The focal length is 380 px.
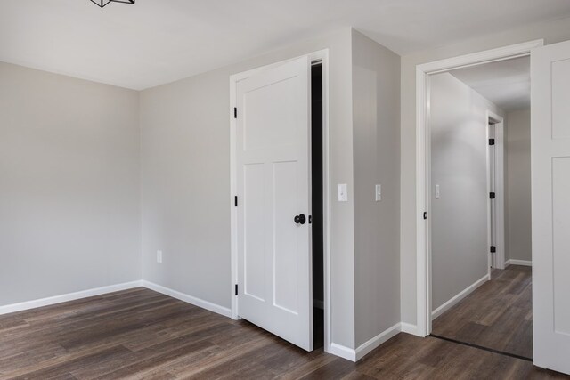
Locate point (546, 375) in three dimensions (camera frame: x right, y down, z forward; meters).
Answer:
(1.64, 1.17, 2.40)

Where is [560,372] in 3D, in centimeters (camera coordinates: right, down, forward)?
(174, 116, 242)

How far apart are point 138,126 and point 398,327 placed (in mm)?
3551

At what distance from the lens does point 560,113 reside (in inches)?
94.5

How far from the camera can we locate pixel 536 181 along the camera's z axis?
98.4 inches

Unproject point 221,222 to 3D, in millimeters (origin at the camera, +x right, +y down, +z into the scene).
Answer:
(-593, 298, 3564)

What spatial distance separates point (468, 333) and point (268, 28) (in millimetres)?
2838

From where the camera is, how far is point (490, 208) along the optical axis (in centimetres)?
548

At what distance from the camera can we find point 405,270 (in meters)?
3.14

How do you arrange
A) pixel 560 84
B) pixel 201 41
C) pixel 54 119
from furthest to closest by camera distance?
pixel 54 119 → pixel 201 41 → pixel 560 84

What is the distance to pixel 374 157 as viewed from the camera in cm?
283

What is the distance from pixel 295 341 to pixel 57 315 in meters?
2.28

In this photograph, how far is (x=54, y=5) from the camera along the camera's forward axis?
2.31 meters

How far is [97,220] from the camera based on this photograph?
4.18 m

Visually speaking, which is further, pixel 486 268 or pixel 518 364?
pixel 486 268

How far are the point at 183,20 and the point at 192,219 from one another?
198 cm

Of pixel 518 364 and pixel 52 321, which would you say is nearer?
pixel 518 364

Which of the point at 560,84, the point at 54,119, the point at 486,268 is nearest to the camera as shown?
the point at 560,84

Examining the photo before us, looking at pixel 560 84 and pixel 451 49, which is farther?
pixel 451 49

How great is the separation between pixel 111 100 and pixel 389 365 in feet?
12.5

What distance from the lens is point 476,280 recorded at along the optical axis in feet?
14.5

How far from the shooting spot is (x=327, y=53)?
8.99 ft

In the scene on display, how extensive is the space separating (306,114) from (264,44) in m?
0.73
